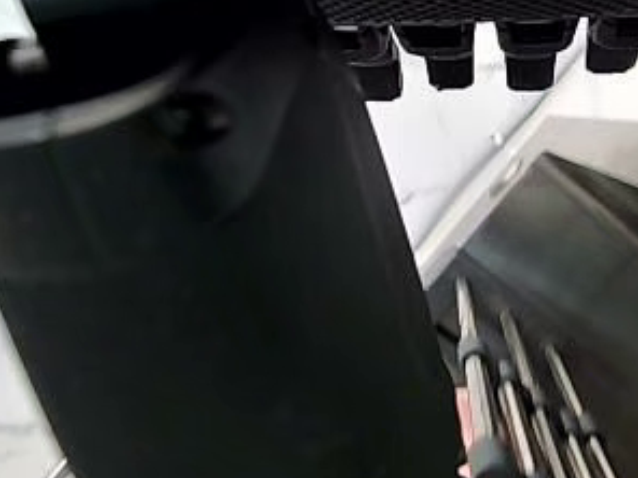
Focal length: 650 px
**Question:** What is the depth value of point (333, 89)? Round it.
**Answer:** Roughly 0.07 meters.

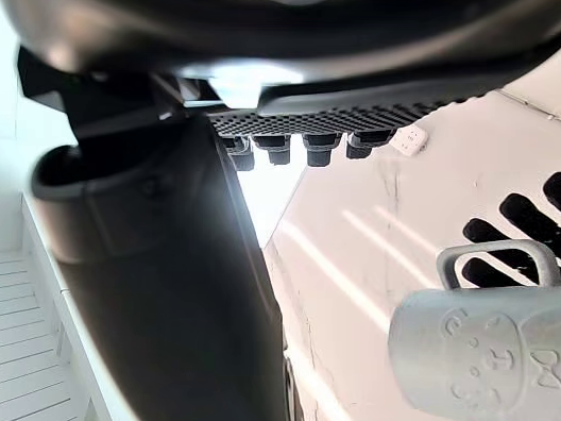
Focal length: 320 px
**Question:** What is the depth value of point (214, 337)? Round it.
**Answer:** Roughly 0.06 meters.

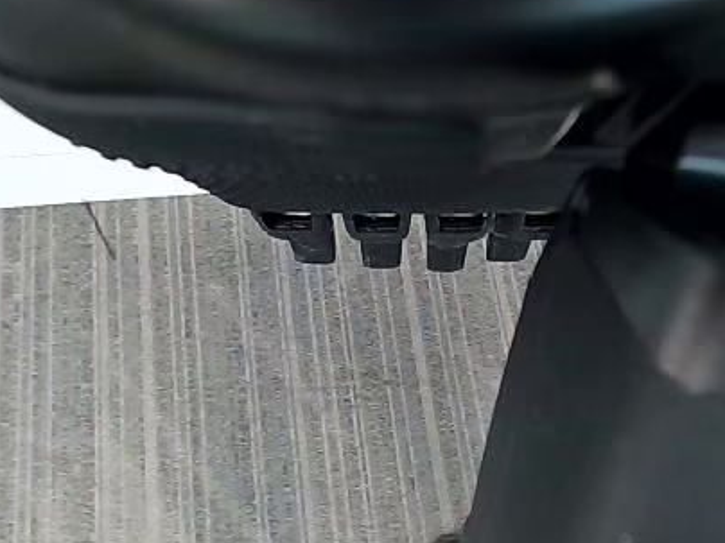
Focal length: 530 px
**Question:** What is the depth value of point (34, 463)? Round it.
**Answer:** Roughly 0.57 meters.

